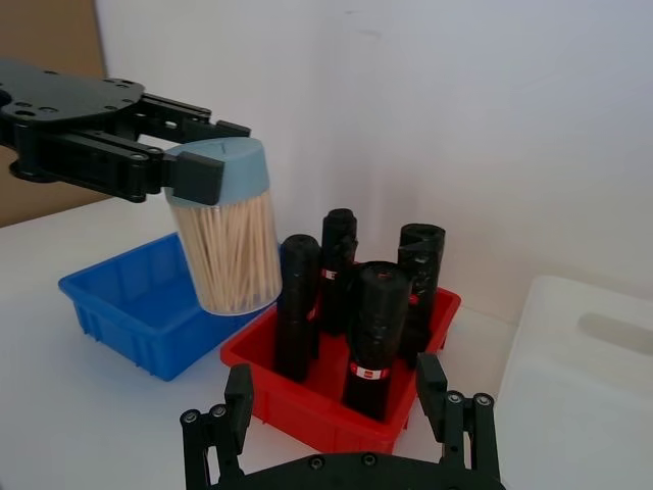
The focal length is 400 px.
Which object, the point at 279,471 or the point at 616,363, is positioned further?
the point at 616,363

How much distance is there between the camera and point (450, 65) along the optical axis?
1.592 feet

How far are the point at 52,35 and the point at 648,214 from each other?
0.95 m

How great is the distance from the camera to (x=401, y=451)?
371 millimetres

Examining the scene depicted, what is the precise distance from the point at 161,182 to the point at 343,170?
0.47m

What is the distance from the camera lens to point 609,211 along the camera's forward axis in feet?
1.48

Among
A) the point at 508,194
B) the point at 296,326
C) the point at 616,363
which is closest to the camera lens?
the point at 296,326

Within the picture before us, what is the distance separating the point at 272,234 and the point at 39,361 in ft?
1.32

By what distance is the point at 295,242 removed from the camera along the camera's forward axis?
1.222ft

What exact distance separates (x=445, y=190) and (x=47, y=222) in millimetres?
705

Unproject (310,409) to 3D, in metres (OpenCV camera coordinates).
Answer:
(-0.012, 0.134, 0.326)

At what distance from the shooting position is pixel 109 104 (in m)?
0.18

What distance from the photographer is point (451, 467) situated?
112 mm

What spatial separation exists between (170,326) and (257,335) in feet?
0.28

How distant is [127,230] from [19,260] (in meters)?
0.17

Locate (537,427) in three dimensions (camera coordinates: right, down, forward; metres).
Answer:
(0.210, 0.180, 0.395)

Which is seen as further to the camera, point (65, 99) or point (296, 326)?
point (296, 326)

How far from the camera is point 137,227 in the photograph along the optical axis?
29.51 inches

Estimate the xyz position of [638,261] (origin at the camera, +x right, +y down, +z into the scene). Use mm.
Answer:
(357, 19, 453)

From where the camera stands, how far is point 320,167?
636 mm

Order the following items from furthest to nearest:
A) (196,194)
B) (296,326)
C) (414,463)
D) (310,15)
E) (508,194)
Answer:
(310,15), (508,194), (296,326), (196,194), (414,463)

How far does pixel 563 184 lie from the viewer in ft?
1.53
